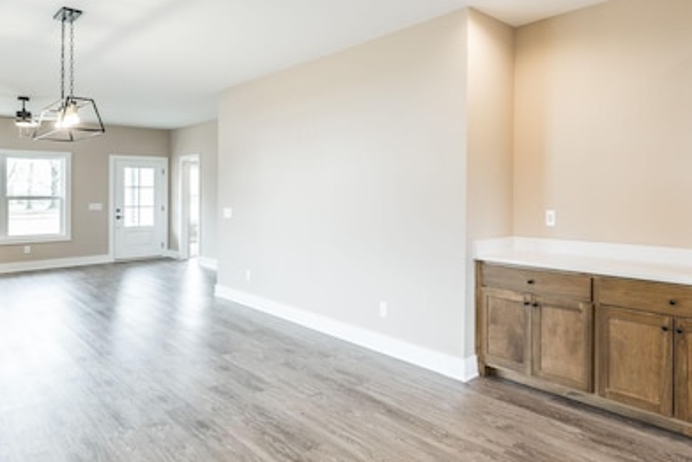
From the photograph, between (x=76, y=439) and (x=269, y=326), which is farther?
(x=269, y=326)

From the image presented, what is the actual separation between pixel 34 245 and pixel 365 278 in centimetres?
738

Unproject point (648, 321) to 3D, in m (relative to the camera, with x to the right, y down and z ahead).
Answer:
(1.72, 0.51, 2.73)

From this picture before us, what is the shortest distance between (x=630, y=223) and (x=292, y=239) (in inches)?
128

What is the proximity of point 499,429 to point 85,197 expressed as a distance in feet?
29.5

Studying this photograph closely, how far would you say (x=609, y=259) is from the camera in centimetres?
331

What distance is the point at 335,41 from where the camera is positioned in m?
4.37

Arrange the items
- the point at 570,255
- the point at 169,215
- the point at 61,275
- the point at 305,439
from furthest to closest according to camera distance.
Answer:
the point at 169,215
the point at 61,275
the point at 570,255
the point at 305,439

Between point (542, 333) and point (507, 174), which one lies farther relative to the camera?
point (507, 174)

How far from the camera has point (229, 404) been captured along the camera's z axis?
11.3 feet

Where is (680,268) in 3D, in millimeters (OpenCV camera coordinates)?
(2023, 225, 2863)

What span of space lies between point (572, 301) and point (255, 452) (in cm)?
203

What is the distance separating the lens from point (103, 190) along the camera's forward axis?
9.96 meters

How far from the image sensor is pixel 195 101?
293 inches

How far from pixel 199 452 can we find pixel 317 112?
3150mm

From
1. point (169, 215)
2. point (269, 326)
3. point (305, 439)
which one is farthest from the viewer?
point (169, 215)

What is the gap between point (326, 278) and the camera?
4.89 m

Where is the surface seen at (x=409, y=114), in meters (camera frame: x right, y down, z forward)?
(0.52, -0.94, 3.95)

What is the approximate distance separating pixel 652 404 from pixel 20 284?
27.2 feet

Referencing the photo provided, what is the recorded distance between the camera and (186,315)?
19.1ft

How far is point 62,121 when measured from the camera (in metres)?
4.34

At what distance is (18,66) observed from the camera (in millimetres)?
5590

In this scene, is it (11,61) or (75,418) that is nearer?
(75,418)
